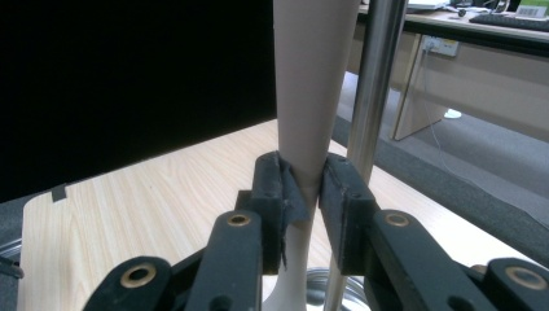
1. What distance separates the surface at (22, 276) from the camera? Answer in millimeters. No need to be exact.
Maybe 322 mm.
2. Length of the straight line joining the surface at (83, 187) and the surface at (57, 219)? Answer in millimeters. No need to be exact.
Estimated: 80 mm.
3. If I drew a straight line from the surface at (378, 64) to the surface at (22, 276), how long would it be? Answer in millimeters. No need to be exact.
roughly 430 mm
4. Give me the depth of the surface at (83, 187). Answer in millimeters. No need to be exact.
I'd estimate 528 mm.
5. Is the surface at (378, 64) out past 80 mm from the camera?
Yep.
